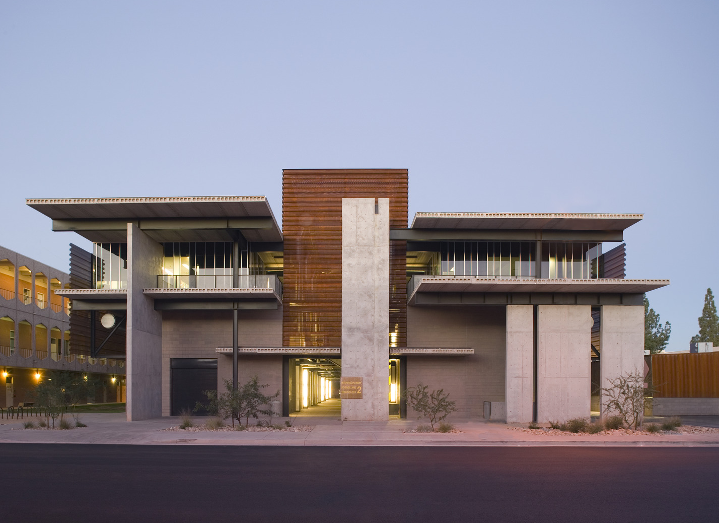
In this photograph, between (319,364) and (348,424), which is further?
(319,364)

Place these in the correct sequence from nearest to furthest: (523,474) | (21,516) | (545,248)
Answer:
(21,516)
(523,474)
(545,248)

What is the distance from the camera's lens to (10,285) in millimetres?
57433

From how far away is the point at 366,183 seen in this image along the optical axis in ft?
108

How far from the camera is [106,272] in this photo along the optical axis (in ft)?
111

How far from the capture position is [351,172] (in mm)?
33156

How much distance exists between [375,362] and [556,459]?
1454 cm

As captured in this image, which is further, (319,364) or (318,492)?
(319,364)

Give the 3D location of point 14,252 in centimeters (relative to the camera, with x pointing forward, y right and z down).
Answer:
(5632, -3181, -81)

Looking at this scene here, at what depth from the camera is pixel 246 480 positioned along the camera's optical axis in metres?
12.9

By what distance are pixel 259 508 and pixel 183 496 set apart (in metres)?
1.86

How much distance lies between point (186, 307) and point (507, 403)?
17.0 meters

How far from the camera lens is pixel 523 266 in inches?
1274

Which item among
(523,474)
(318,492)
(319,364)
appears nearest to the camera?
(318,492)

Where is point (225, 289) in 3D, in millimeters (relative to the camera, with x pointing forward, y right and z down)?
(30026, -6591, 1402)

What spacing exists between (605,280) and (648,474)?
15.7 metres

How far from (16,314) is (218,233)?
32.8m

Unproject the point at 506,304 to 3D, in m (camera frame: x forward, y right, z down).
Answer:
(30.31, 7.35, 2.12)

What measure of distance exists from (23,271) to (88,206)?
36707mm

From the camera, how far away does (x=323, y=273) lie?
32757 millimetres

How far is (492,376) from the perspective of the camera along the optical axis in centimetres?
3265

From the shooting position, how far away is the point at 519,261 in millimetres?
32396

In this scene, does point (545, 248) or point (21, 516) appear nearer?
point (21, 516)
